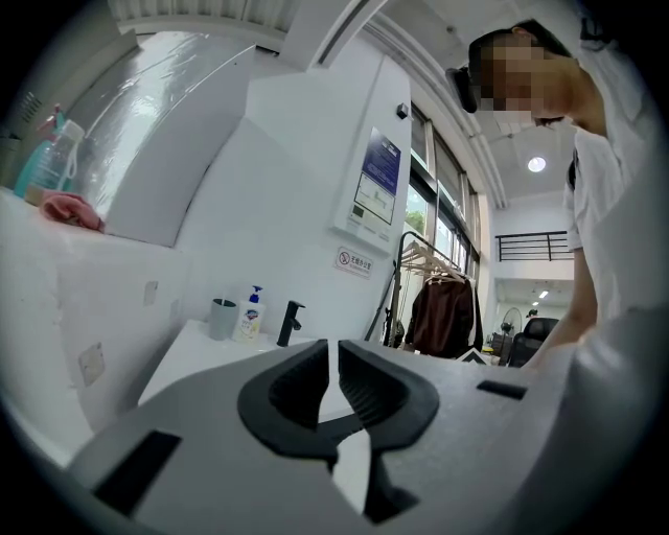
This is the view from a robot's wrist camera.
Measured from the camera, the farther of the spot at pixel [460, 213] and the spot at pixel [469, 208] is the spot at pixel [469, 208].
Between the spot at pixel [205, 308] and the spot at pixel [264, 170], the one closer to the camera is the spot at pixel [205, 308].
The spot at pixel [465, 214] has a depth from the camera of 291 cm.
The photo places the spot at pixel [372, 245] at a depth of 86 cm.
